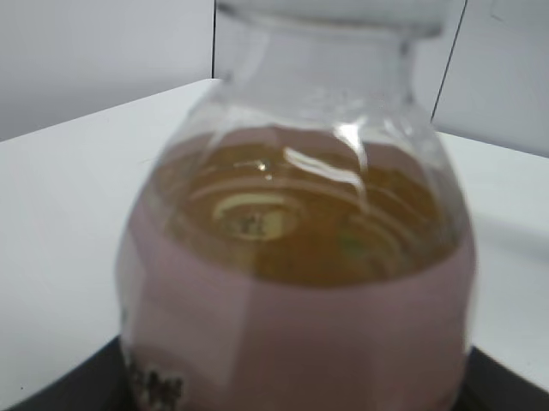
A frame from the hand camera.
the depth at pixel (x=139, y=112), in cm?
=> 53.7 cm
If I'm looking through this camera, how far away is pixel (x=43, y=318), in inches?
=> 9.6 in
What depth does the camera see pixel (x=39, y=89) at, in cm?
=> 53.6 cm
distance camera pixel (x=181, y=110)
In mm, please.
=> 563 mm
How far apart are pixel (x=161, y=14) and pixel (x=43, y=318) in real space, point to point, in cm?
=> 52.4 cm
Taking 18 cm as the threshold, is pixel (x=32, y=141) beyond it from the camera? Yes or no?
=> yes
